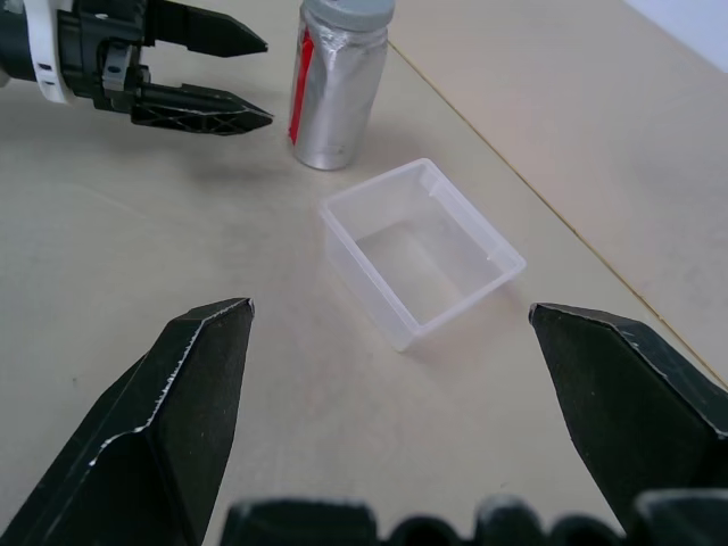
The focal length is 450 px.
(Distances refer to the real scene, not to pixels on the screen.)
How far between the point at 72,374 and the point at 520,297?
9.72 inches

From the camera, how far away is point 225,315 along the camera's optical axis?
8.5cm

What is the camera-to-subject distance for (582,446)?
8.4cm

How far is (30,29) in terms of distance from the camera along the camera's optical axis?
0.677ft

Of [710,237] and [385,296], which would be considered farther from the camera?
[710,237]

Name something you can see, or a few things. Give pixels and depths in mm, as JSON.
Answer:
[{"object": "box", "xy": [422, 249], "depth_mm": 287}]

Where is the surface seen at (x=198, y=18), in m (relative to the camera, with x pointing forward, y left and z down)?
(0.280, 0.102, -0.160)

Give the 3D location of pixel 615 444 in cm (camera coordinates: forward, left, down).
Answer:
(7.4, -4.2, 2.8)

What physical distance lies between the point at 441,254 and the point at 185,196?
0.532 feet

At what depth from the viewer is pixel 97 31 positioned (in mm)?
218

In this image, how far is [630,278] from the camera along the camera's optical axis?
1.040 feet

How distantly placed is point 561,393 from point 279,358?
16.0 cm

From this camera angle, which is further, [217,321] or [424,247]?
[424,247]

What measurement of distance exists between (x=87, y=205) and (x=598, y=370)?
0.876 feet

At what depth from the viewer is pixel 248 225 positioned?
270 mm

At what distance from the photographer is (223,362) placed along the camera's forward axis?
0.272 feet

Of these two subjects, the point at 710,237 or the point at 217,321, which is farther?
the point at 710,237

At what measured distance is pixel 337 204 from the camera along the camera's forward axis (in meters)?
0.251
